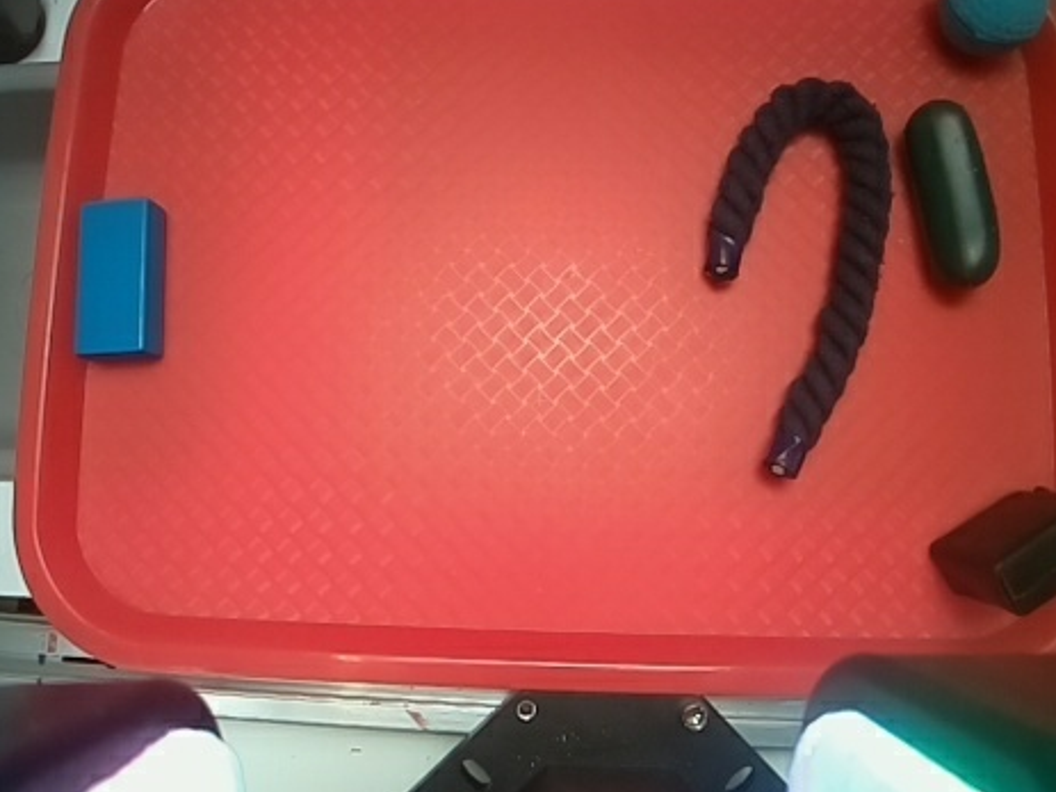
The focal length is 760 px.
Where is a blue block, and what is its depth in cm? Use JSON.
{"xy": [119, 275], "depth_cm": 28.6}
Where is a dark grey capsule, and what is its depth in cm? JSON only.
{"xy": [952, 188], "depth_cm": 27.6}
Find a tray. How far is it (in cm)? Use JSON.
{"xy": [484, 585], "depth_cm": 28.3}
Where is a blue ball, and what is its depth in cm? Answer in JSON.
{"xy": [995, 1], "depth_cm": 27.5}
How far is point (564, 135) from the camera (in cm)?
30.1
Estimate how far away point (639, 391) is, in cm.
28.9
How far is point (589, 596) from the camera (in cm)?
28.1
